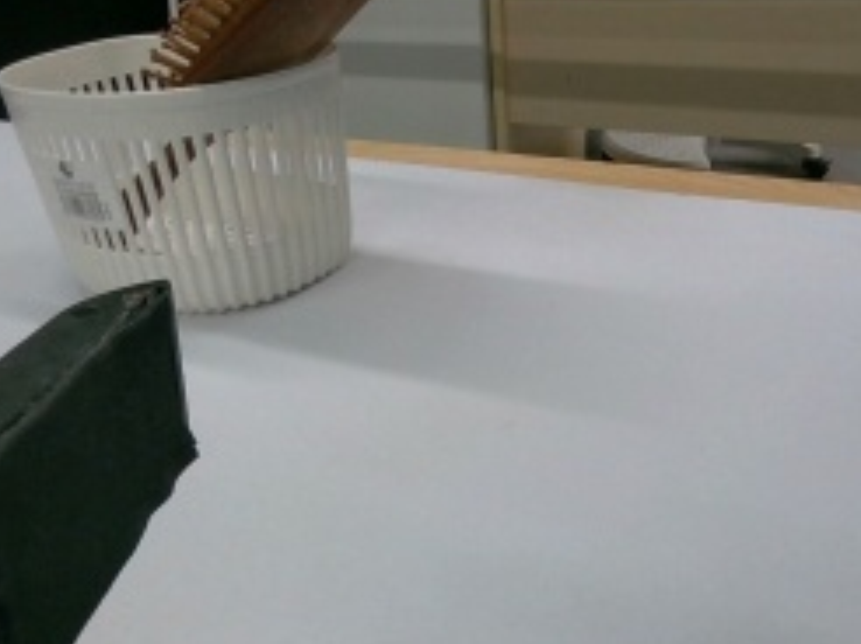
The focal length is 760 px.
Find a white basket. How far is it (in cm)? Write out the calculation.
Position in the image: (190, 176)
Edges: (41, 184), (345, 158)
Size in the image = √((345 - 41)² + (184 - 158)²) = 305 px
Actual size ≈ 12.9 cm
Distance from the camera = focal length · actual size / size in the image = 760 · 12.9 / 305 = 32.1 cm
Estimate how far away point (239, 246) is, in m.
0.322
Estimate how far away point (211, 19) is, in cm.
28.7
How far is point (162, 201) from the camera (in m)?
0.306
